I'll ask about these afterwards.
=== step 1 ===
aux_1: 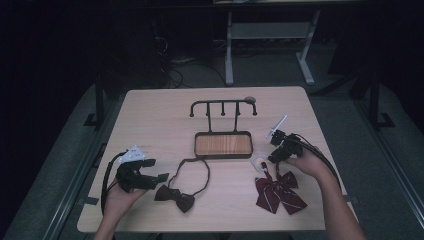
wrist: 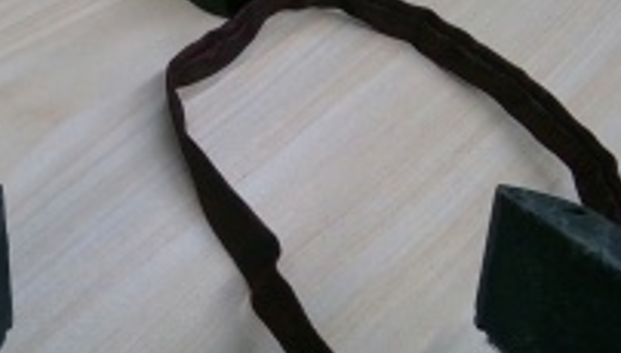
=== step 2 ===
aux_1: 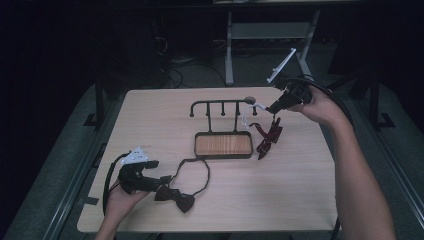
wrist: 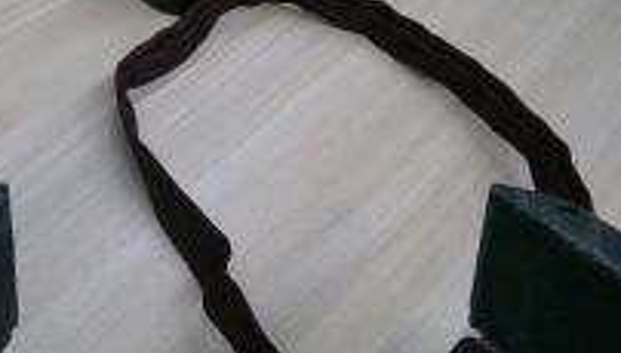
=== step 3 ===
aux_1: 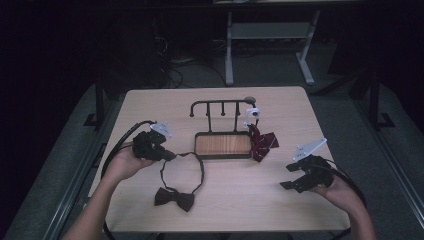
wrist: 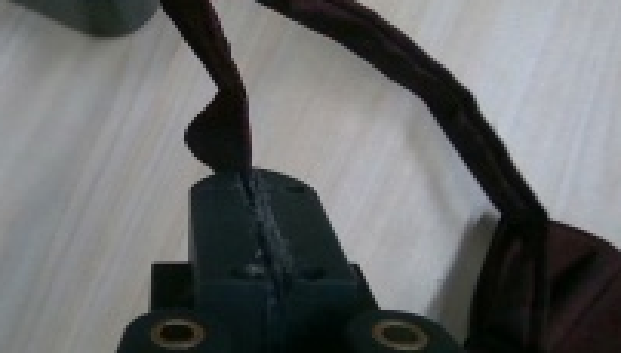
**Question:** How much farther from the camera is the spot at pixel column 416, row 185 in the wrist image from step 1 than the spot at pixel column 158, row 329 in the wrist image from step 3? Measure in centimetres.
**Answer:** 13.3 centimeters.

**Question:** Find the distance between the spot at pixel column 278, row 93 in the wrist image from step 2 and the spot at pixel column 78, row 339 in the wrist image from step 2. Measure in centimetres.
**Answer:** 9.8 centimeters.

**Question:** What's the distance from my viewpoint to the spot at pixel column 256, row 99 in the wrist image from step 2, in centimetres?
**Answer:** 20.6 centimeters.

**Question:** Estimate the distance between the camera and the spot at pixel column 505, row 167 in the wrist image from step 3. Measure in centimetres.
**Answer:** 22.7 centimeters.

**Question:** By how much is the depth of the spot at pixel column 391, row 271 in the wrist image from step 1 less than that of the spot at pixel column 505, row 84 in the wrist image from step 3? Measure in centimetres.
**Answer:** 5.1 centimeters.

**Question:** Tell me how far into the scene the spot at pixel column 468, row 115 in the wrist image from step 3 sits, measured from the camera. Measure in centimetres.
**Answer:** 22.9 centimeters.

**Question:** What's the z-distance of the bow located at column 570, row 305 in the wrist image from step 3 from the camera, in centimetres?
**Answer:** 20.8 centimeters.

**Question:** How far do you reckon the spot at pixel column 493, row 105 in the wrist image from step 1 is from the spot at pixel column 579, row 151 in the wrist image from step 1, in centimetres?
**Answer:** 3.0 centimeters.

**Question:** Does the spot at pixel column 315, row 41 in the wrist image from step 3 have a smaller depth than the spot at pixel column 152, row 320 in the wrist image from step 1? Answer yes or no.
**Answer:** No.

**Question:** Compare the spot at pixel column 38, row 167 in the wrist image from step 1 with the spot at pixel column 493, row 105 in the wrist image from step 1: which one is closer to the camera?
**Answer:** The spot at pixel column 38, row 167 in the wrist image from step 1.

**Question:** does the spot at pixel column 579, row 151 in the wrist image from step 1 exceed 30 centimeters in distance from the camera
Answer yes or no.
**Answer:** No.

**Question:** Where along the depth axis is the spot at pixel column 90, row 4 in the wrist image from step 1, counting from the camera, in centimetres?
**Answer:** 20.9 centimeters.

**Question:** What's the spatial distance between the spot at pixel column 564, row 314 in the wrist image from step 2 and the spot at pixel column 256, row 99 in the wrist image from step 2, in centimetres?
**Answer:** 13.6 centimeters.

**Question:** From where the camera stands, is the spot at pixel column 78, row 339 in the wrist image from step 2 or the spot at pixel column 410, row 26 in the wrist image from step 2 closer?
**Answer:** The spot at pixel column 78, row 339 in the wrist image from step 2.

